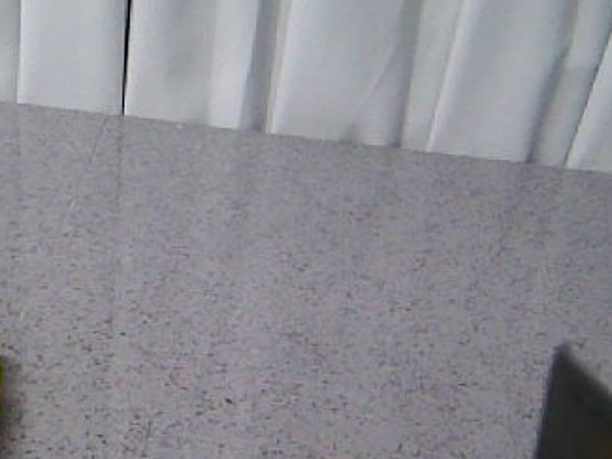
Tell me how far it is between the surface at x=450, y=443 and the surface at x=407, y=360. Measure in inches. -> Approx. 2.7 in
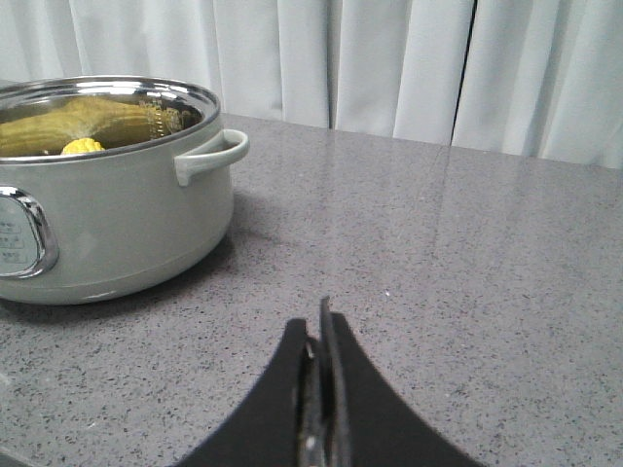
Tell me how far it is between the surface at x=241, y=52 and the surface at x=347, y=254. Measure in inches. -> Approx. 19.3 in
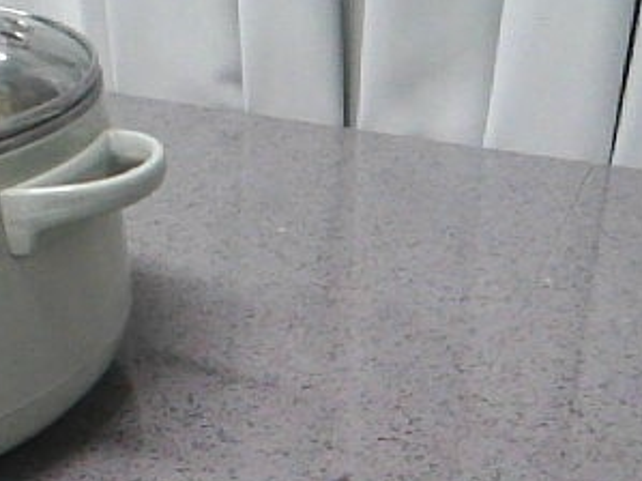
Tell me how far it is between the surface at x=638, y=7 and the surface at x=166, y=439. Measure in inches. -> Approx. 18.5 in
